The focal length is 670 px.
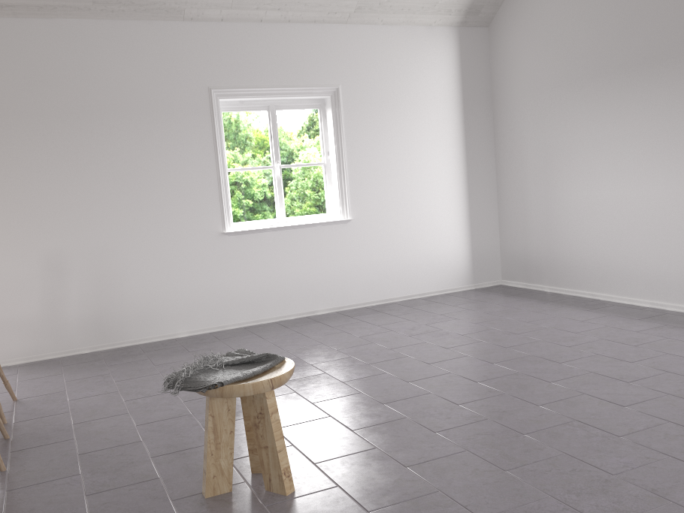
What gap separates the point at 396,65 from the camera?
641cm

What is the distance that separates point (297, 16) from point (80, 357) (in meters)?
3.43

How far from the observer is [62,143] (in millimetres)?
5203

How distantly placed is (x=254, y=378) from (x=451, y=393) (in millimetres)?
1456

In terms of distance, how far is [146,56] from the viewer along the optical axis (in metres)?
5.43

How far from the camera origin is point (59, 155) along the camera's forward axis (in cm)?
520

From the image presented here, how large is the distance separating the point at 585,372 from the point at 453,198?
3227mm

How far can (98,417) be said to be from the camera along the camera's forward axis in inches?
145

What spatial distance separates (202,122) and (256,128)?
58cm

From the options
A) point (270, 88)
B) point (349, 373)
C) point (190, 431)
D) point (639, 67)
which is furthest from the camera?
point (270, 88)

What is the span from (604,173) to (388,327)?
2.25 meters

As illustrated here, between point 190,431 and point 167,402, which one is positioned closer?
point 190,431

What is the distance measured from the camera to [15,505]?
104 inches

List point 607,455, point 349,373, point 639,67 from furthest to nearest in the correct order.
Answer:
1. point 639,67
2. point 349,373
3. point 607,455

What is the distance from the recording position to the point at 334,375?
416cm

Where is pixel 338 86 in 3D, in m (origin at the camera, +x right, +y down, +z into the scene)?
(-0.03, -1.56, 6.16)

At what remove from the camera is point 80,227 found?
530 centimetres

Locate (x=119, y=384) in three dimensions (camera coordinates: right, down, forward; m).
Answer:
(-1.47, 0.84, 4.34)

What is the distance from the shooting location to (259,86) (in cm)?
585

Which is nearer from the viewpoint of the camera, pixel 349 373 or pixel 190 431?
pixel 190 431

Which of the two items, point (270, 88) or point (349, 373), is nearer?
point (349, 373)

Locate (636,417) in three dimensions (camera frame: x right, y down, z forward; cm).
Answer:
(135, 74, 308)

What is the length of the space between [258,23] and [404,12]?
4.60 ft
